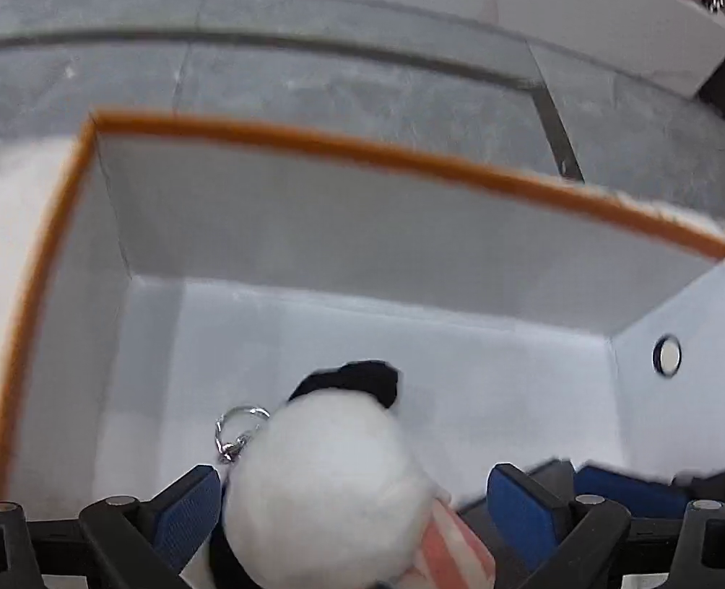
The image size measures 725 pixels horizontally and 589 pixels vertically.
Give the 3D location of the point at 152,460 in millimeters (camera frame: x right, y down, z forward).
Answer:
(-92, 70, 215)

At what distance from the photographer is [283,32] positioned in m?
0.989

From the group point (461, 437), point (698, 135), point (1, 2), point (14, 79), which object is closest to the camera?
point (461, 437)

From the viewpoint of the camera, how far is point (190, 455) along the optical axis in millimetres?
219

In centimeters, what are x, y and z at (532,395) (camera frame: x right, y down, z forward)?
(8.8, 5.1, 26.8)

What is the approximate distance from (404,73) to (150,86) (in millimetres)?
478

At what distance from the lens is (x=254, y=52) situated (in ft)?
3.088

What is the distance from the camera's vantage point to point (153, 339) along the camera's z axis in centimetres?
24.0

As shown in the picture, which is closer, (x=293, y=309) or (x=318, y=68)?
(x=293, y=309)

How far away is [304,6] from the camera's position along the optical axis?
3.449ft

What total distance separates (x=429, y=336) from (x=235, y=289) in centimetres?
9.9

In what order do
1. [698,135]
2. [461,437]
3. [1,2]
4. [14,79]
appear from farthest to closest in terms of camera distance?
[698,135] > [1,2] > [14,79] > [461,437]

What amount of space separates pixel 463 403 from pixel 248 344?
107 mm

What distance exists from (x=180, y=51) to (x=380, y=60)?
1.266 feet

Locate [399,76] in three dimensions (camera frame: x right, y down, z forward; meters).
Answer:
(0.072, -0.424, 0.993)

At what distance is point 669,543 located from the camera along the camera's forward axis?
81 millimetres

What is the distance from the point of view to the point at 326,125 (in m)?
0.882

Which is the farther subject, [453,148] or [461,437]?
[453,148]

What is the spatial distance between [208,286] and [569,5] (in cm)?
115.5

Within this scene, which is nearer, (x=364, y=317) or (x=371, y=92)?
(x=364, y=317)

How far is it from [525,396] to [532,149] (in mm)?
827

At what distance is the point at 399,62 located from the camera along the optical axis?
101.8 centimetres

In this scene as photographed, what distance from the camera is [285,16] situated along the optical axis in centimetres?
101.6
